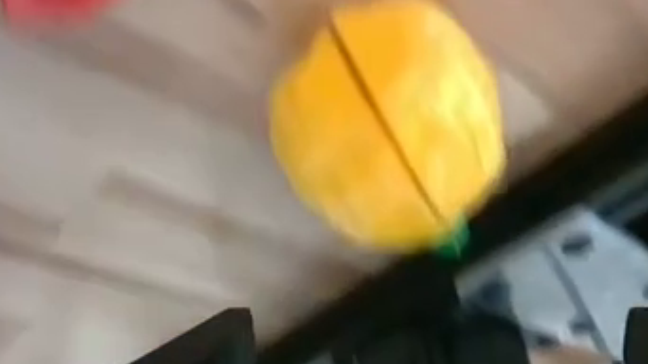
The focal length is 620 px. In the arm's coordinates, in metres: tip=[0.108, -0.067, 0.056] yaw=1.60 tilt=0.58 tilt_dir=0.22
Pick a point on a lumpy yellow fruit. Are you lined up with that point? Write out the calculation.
Lumpy yellow fruit: pixel (387, 126)
Going straight down, the gripper lands at: (434, 221)
Error right in the picture ≈ -0.009 m
Error up in the picture ≈ 0.022 m
Picture right, in the arm's axes = (cos(yaw), sin(yaw)) = (cos(1.60), sin(1.60)) = (-0.029, 1.000)
Picture up, in the arm's axes = (-sin(yaw), cos(yaw)) = (-1.000, -0.029)
Move = error right * picture right + error up * picture up = -0.009 * (-0.029, 1.000) + 0.022 * (-1.000, -0.029) = (-0.022, -0.010) m
Target = tip + move = (0.108, -0.067) + (-0.022, -0.010) = (0.086, -0.077) m
Distance to move = sqrt((-0.022)^2 + (-0.010)^2) = 0.024 m
Lined up (within 0.02 m)? 0.024 >= 0.02, so no
